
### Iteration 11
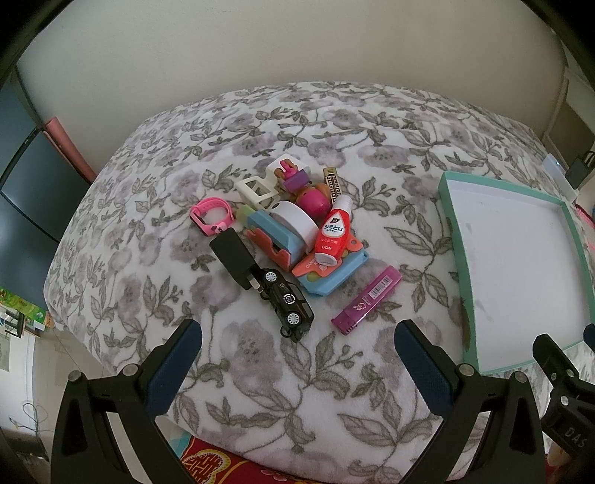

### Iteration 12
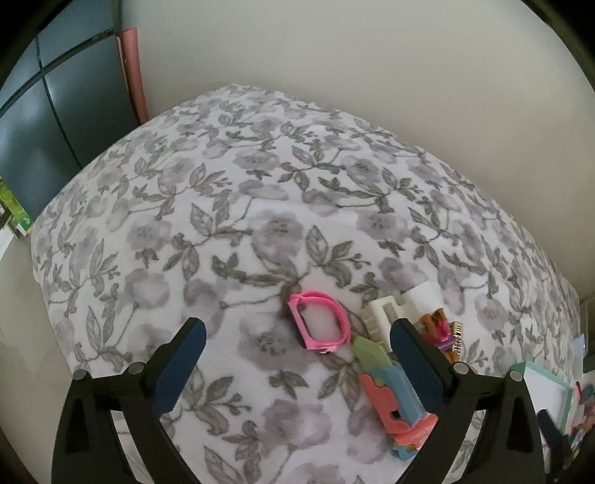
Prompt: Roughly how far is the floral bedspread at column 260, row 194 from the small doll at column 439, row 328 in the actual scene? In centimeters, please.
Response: 26.0

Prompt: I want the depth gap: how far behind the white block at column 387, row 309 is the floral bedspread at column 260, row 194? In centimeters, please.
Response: 8.7

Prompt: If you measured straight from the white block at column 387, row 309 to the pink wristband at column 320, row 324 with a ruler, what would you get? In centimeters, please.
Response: 6.7

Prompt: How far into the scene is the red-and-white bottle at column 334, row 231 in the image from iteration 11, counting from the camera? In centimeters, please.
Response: 20.2

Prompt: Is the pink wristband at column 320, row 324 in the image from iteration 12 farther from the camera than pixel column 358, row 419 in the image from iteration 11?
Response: yes

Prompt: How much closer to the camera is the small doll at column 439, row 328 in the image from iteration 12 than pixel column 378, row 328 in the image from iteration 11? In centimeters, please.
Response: 2.9

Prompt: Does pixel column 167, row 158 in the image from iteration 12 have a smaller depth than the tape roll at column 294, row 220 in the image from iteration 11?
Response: no

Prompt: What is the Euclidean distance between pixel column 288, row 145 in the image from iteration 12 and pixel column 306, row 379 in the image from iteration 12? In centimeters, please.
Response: 34.8

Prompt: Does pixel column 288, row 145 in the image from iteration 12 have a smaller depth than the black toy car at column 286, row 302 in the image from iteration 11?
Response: no

